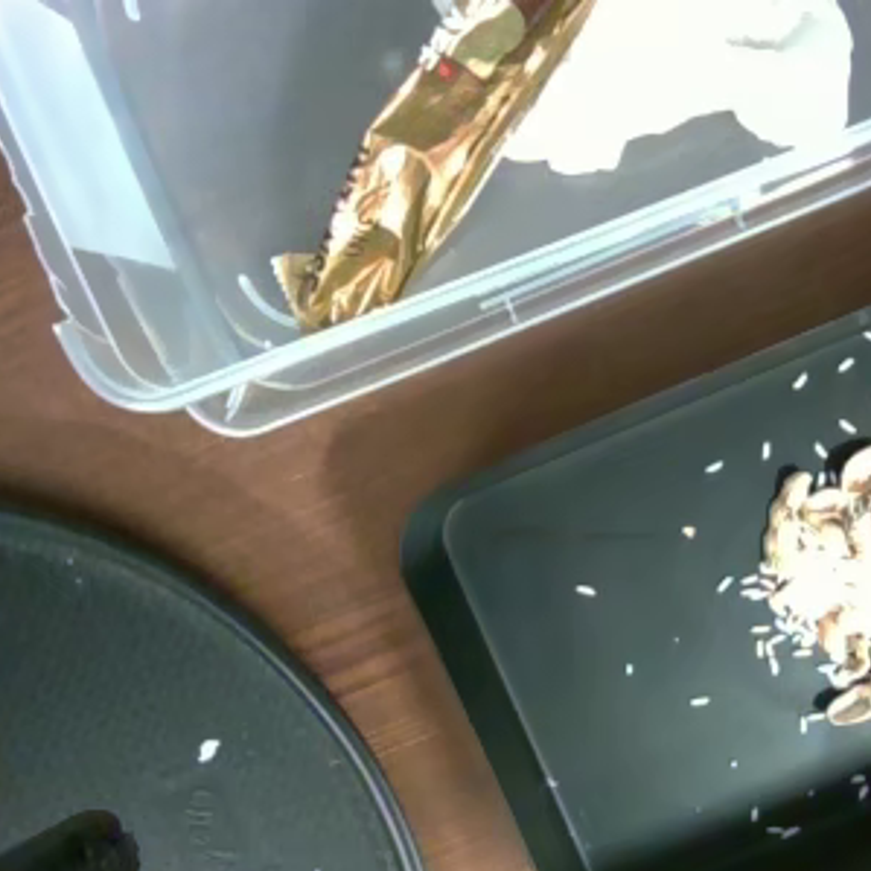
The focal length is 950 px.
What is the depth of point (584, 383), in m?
0.338
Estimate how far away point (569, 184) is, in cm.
32.3
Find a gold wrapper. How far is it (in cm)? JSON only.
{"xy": [432, 144], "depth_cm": 28.5}
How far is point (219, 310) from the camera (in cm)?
32.5
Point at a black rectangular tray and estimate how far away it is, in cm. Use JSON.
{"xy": [589, 616], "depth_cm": 34.7}
